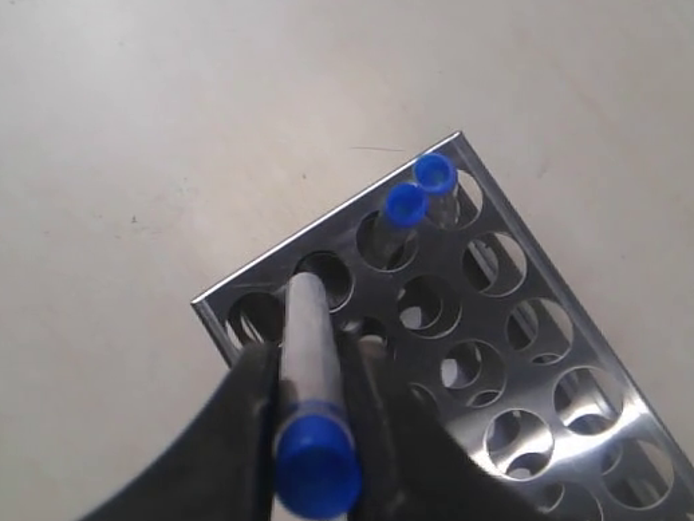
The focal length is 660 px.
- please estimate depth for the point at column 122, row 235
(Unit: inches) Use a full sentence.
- The camera sees the point at column 122, row 235 at a depth of 12.1 inches.
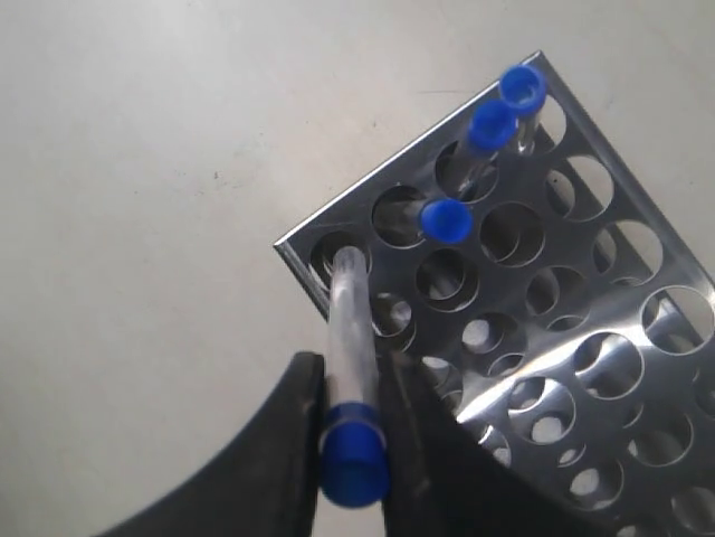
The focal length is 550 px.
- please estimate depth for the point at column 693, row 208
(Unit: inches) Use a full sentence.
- The camera sees the point at column 693, row 208 at a depth of 10.2 inches.
